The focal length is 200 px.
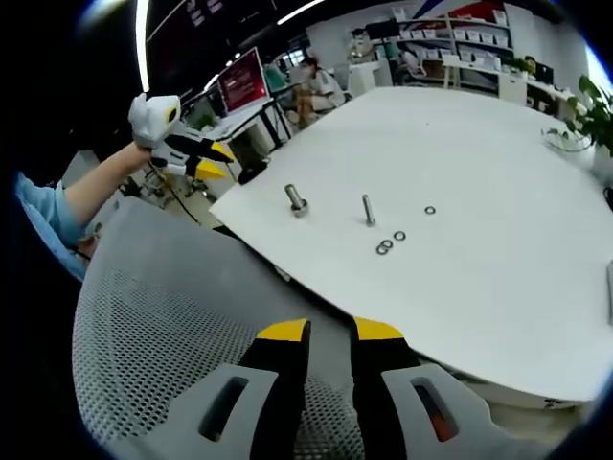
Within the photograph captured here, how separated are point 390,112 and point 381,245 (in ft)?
2.043

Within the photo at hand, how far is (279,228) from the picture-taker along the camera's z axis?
40.6 cm

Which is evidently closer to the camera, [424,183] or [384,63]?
[424,183]

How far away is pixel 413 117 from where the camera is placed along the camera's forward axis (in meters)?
0.573

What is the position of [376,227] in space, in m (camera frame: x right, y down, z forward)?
(0.096, -0.003, 0.324)

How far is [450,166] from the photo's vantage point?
14.12 inches

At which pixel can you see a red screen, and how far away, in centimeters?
(244,81), 65.7 centimeters

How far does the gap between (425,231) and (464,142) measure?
1.120ft

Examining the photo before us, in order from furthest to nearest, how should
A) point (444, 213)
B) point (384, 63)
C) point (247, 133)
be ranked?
point (384, 63) → point (247, 133) → point (444, 213)

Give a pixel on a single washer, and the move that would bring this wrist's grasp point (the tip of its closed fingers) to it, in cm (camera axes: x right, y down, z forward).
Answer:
(430, 210), offset (17.8, -8.8, 17.9)

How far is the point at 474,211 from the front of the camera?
269mm

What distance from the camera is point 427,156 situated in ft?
1.327

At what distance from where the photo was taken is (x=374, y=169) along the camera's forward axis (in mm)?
434

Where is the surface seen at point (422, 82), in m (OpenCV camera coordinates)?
(2.258, -3.180, 3.095)

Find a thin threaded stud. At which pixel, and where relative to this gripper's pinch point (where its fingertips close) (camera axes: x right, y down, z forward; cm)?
(368,210), offset (6.6, -8.5, 18.2)

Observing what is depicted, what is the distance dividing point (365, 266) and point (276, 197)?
0.299 meters

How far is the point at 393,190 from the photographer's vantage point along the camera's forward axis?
0.369 m

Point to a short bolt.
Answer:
(295, 200)

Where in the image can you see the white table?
(499, 220)

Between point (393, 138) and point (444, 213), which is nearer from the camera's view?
point (444, 213)

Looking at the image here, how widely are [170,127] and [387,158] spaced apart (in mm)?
456

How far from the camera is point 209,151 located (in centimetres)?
29.1
